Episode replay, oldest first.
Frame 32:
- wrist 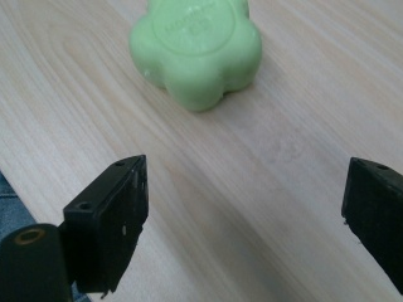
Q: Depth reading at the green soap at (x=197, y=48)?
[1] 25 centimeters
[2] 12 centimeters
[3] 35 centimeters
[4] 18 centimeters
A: 2
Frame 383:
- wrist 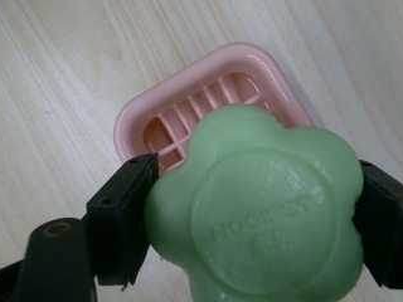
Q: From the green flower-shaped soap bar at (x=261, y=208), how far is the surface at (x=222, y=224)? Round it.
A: 1 centimeter
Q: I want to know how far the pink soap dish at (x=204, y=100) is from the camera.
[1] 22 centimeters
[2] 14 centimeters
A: 2
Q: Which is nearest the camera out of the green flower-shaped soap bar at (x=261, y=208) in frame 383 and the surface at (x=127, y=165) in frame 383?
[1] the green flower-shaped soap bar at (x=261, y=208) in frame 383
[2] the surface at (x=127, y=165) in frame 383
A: 1
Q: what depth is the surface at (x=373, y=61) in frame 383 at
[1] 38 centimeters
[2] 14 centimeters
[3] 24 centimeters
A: 2
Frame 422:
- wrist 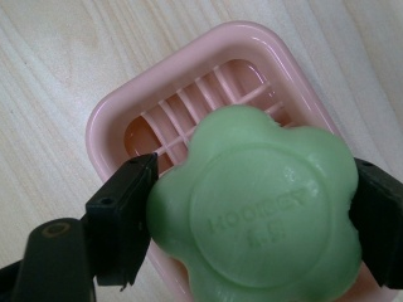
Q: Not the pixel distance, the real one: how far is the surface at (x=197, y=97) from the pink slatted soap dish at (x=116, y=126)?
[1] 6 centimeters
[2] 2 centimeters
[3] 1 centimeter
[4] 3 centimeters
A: 4
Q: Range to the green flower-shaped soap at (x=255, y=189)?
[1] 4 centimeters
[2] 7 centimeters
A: 2
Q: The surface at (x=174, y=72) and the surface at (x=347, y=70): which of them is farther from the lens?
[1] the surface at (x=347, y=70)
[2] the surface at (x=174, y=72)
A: 1
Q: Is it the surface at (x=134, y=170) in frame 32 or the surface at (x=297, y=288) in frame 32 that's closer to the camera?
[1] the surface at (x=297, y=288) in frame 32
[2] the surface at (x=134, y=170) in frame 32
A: 2
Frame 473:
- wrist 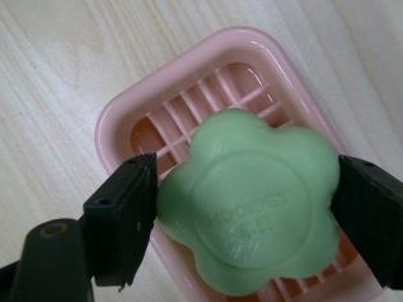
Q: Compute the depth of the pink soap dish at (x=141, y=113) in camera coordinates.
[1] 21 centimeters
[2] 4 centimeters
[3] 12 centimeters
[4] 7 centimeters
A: 3
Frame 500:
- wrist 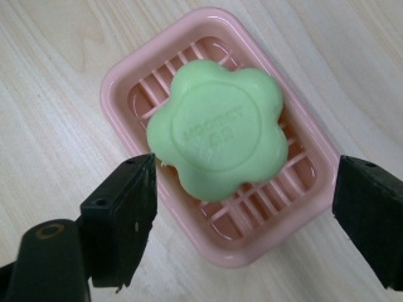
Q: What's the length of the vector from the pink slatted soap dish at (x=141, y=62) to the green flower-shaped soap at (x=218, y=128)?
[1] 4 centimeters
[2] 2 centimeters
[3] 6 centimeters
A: 3
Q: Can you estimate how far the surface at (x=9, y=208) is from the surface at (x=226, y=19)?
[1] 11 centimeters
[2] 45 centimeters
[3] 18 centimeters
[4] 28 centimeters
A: 3
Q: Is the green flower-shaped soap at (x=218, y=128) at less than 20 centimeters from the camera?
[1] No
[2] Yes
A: 2
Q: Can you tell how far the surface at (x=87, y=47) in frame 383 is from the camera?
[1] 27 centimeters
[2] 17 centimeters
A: 2
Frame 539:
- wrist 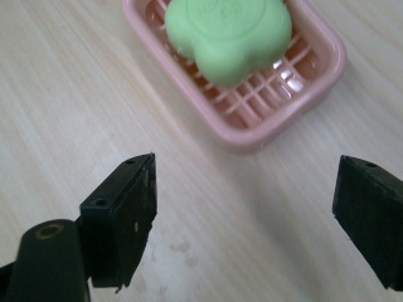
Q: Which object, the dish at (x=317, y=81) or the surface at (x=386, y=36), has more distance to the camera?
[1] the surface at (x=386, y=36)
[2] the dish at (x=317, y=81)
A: 1
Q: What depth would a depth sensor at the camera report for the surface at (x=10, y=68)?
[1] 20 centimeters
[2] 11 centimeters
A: 1
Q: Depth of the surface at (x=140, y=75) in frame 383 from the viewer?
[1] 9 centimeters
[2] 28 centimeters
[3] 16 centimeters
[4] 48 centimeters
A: 3
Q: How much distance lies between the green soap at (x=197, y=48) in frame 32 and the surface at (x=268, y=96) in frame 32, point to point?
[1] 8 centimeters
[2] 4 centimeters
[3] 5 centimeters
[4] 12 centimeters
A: 3
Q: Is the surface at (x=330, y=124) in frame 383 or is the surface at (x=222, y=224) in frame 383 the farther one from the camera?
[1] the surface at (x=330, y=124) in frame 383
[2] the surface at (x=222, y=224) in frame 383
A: 1
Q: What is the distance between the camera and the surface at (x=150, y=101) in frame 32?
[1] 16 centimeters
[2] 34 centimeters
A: 1
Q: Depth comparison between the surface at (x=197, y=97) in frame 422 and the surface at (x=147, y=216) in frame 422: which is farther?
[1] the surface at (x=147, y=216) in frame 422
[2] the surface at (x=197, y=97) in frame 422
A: 2
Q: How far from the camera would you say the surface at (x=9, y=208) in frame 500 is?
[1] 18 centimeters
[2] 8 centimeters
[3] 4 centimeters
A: 1
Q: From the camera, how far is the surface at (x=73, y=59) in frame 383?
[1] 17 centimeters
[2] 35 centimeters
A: 1
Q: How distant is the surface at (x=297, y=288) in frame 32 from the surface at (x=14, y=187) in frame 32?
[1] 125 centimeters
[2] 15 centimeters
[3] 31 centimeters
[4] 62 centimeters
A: 2
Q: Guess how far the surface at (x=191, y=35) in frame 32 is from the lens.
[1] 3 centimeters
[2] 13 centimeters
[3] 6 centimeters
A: 2
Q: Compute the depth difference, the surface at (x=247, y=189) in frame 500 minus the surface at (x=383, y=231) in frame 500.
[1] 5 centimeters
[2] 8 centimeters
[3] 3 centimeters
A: 2
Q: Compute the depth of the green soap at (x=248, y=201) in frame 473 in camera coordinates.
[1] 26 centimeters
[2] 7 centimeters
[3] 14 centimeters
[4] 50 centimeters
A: 2
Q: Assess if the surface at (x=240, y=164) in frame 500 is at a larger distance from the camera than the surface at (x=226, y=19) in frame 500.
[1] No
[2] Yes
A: 1
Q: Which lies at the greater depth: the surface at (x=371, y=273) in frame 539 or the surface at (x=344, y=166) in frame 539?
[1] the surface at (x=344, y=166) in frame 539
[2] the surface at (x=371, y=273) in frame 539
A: 2
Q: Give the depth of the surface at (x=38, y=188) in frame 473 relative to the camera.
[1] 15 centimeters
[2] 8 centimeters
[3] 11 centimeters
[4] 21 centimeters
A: 1
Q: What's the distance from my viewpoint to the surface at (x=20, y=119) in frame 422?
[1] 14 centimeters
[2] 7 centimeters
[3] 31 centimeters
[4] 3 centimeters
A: 1
